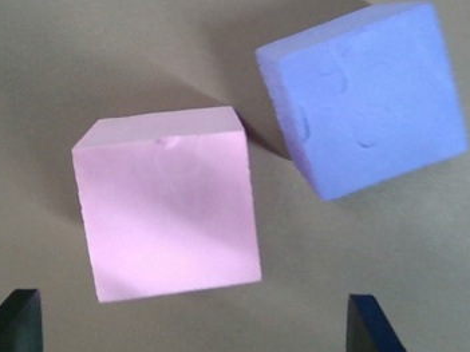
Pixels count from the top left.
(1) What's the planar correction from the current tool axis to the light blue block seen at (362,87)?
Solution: To line the gripper up with the light blue block seen at (362,87) in its own frame, it should move 2.3 inches right and 2.9 inches up.
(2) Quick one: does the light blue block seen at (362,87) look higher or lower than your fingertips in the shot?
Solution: In the shot, the light blue block seen at (362,87) appears higher than the fingertips.
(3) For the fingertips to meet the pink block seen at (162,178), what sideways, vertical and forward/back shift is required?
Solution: Shift 0.5 inches left, 1.6 inches up and 0.9 inches forward.
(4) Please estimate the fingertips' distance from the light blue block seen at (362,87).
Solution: Close to 3.8 inches.
